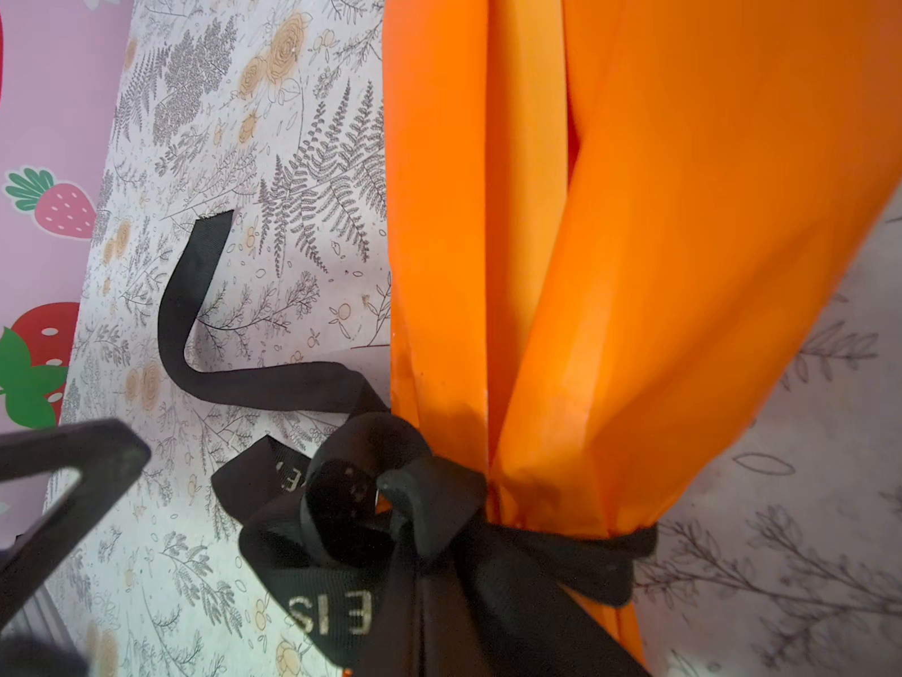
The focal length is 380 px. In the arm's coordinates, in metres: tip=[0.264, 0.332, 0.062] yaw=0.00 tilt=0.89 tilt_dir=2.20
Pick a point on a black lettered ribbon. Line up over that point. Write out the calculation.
Black lettered ribbon: pixel (332, 604)
Going straight down, the gripper lands at: (501, 508)
Offset right in the picture ≈ -0.024 m
Offset up in the picture ≈ -0.016 m
Picture right, in the arm's axes = (cos(yaw), sin(yaw)) = (cos(0.00), sin(0.00)) = (1.000, 0.000)
Picture up, in the arm's axes = (-sin(yaw), cos(yaw)) = (0.000, 1.000)
Move = offset right × picture right + offset up × picture up = -0.024 × (1.000, 0.000) + (-0.016) × (0.000, 1.000) = (-0.024, -0.016) m
New position = tip + move = (0.264, 0.332) + (-0.024, -0.016) = (0.240, 0.316) m
Distance to move = √((-0.024)² + (-0.016)²) = 0.029 m
Lined up already (within 0.02 m)? 0.029 ≥ 0.02, so no
